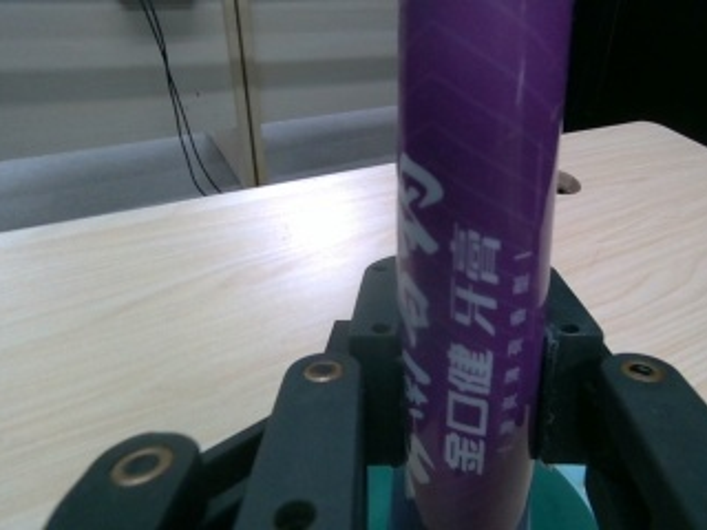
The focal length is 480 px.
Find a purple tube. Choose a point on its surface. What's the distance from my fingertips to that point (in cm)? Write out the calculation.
Where the fingertips would meet: at (452, 297), depth ≈ 11.4 cm
Purple tube: at (484, 47), depth ≈ 5.8 cm
Forward = object depth − fingertip depth = 5.8 − 11.4 = -5.6 cm
Right of the fingertips ≈ -0.1 cm
Down from the fingertips ≈ -3.4 cm
Distance = √(forward² + right² + down²) = √((-5.6)² + (-0.1)² + (-3.4)²) = 6.6 cm
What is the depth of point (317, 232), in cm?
36.5
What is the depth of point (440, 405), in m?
0.074
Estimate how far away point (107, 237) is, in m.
0.335
